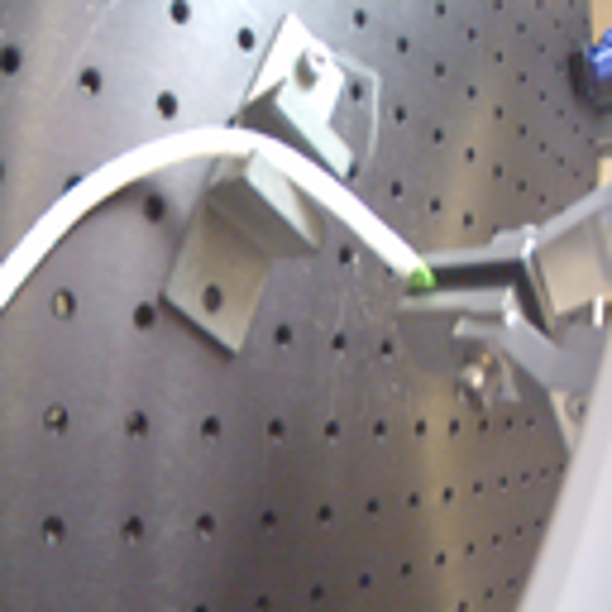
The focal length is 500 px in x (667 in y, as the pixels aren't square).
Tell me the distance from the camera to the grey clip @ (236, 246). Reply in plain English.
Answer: 15.6 cm.
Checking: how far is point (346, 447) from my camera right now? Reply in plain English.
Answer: Its depth is about 19.0 cm.
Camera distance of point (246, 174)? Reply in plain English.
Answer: I'd estimate 13.1 cm.
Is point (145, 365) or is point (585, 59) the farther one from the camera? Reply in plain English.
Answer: Point (585, 59), by depth.
